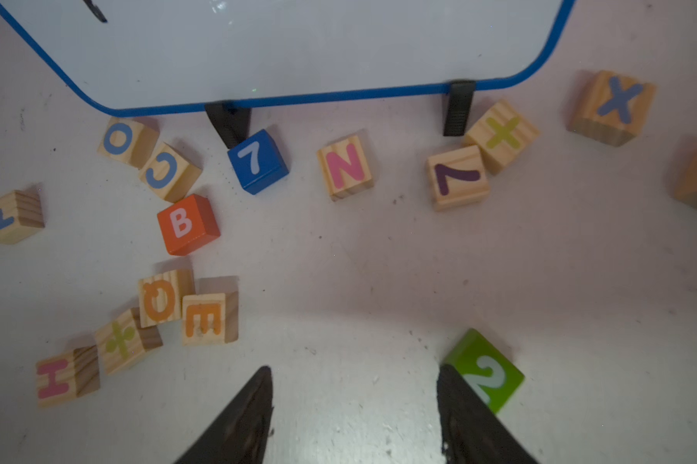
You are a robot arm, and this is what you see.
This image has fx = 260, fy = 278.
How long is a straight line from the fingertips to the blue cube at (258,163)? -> The fingertips are 14.2cm from the blue cube at (258,163).
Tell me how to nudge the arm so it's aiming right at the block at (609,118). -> 14.4cm to the right and 7.5cm up, roughly.
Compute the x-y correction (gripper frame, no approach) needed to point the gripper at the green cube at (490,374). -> The sideways and vertical offset from the gripper's axis to the green cube at (490,374) is 6.8cm to the right and 3.6cm down.
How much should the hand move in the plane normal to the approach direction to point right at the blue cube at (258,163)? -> Aligning the claw with the blue cube at (258,163) in gripper coordinates takes 7.1cm to the left and 4.8cm up.
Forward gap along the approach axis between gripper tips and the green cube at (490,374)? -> 2.9cm forward.
